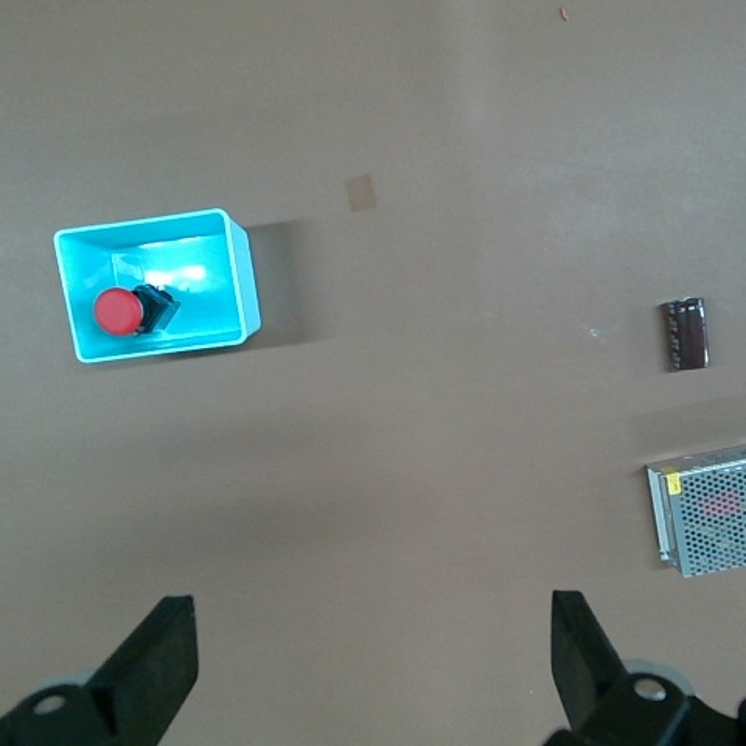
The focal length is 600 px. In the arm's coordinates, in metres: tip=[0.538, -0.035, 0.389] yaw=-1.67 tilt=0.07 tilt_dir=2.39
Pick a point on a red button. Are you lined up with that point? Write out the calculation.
Red button: at (118, 311)
Where the gripper would land: (422, 385)
Error right in the picture ≈ -0.240 m
Error up in the picture ≈ 0.076 m
Picture right, in the arm's axes = (cos(yaw), sin(yaw)) = (cos(-1.67), sin(-1.67)) = (-0.099, -0.995)
Picture up, in the arm's axes = (-sin(yaw), cos(yaw)) = (0.995, -0.099)
Move = error right × picture right + error up × picture up = -0.240 × (-0.099, -0.995) + 0.076 × (0.995, -0.099) = (0.099, 0.231) m
Goal = tip + move = (0.538, -0.035) + (0.099, 0.231) = (0.637, 0.196) m
Distance to move = √(0.099² + 0.231²) = 0.251 m
Lined up (within 0.02 m)? 0.251 ≥ 0.02, so no
